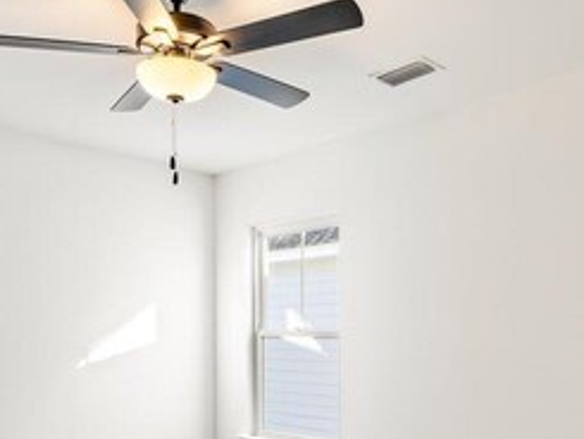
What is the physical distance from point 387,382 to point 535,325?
100cm

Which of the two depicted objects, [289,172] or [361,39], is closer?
[361,39]

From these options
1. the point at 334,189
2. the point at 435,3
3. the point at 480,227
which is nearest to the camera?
the point at 435,3

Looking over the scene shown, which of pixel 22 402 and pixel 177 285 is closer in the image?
pixel 22 402

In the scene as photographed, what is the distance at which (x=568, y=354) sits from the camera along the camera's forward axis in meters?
3.23

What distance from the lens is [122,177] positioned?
4.76 m

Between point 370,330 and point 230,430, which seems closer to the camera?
point 370,330

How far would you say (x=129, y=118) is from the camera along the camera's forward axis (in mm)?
3970

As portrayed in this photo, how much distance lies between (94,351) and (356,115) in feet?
7.75

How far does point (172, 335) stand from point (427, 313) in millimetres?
2052

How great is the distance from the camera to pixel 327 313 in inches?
177

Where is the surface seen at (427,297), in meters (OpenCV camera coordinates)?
(0.79, 0.48, 3.84)

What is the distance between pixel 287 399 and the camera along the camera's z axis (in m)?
4.66

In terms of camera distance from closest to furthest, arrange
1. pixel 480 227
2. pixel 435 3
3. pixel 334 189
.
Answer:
pixel 435 3, pixel 480 227, pixel 334 189

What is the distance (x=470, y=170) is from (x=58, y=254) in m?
2.68

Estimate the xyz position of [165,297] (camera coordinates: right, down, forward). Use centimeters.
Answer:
(-98, 62, 489)

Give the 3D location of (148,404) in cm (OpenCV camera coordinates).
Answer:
(-108, 140, 463)

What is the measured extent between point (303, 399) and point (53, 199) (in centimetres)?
222

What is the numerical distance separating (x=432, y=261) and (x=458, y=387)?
752mm

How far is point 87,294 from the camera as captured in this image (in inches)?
175

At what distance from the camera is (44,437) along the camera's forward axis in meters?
4.03

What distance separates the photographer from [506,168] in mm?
3629

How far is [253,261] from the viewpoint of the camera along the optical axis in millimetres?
5034
